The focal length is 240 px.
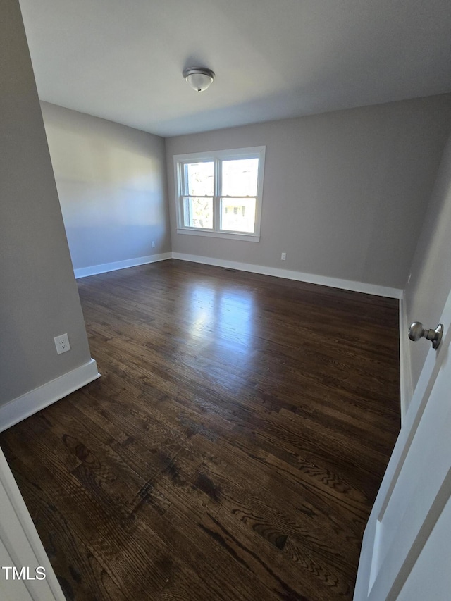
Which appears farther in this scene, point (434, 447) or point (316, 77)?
point (316, 77)

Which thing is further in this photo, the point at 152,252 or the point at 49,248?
the point at 152,252

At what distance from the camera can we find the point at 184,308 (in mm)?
3016

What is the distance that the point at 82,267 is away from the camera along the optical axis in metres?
4.14

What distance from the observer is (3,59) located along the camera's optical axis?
1.12 m

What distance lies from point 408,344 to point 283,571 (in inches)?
72.2

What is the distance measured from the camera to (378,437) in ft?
4.56

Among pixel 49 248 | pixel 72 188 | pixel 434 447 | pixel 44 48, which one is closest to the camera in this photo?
pixel 434 447

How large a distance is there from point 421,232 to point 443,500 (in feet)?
11.7

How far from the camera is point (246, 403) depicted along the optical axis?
1605mm

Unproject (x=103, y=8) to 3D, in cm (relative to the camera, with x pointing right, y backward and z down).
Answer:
(-83, -163, -197)

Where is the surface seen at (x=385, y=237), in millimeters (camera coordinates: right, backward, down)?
(2231, -3352, -873)

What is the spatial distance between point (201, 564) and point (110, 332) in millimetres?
1991

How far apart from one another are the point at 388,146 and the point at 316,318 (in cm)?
242

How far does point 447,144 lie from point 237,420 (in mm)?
3601

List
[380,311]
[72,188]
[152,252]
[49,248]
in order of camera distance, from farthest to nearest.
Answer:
1. [152,252]
2. [72,188]
3. [380,311]
4. [49,248]

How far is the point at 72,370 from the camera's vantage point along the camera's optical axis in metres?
1.67

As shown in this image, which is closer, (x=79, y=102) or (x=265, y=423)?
(x=265, y=423)

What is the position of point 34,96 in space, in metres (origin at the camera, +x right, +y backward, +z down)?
(-0.97, -1.23, -1.04)

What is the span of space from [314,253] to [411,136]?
1.79 meters

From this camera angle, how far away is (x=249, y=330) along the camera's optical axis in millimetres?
2521

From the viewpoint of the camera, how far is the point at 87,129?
371 cm

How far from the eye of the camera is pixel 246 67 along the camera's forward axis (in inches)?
88.9
